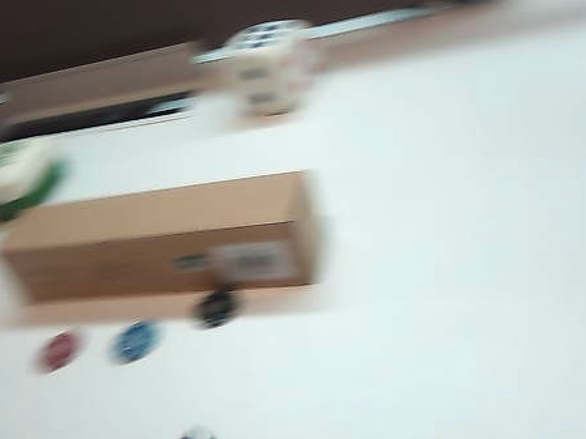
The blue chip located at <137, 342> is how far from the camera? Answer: 47.8 centimeters.
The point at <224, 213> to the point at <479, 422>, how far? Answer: 23.0 centimeters.
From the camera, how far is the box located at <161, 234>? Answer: 46.7 centimeters.
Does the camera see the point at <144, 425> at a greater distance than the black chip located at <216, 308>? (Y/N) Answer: N.
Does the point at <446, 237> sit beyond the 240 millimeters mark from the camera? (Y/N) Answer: Y.
